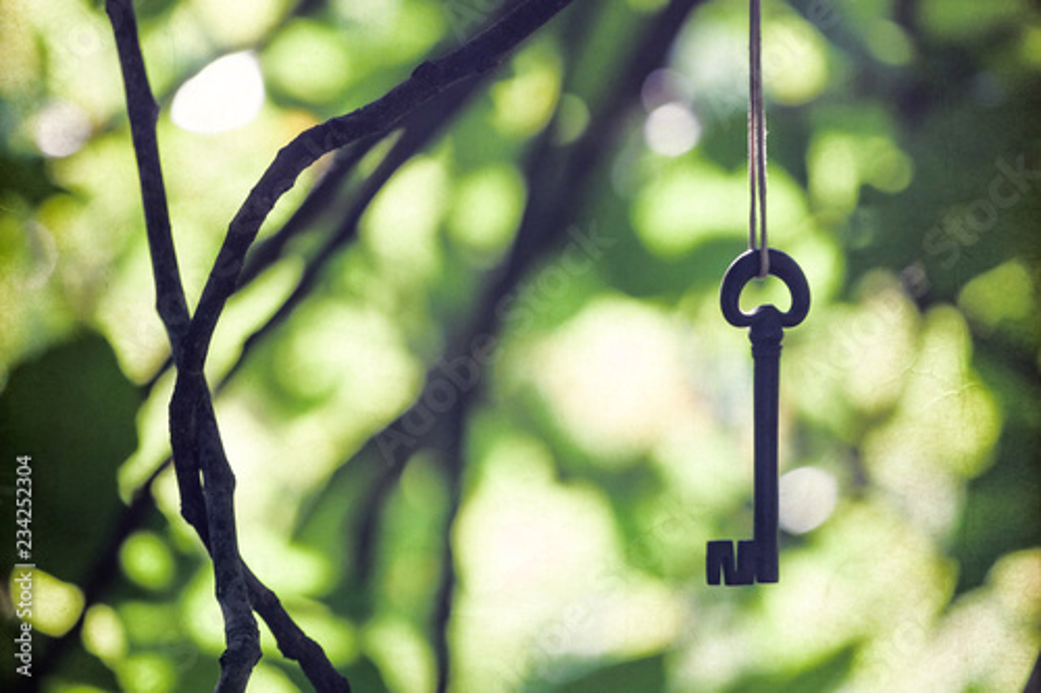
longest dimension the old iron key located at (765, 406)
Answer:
8.5 centimeters
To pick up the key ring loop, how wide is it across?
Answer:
2.3 centimeters
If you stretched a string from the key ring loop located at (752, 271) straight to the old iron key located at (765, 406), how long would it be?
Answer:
3.5 centimeters
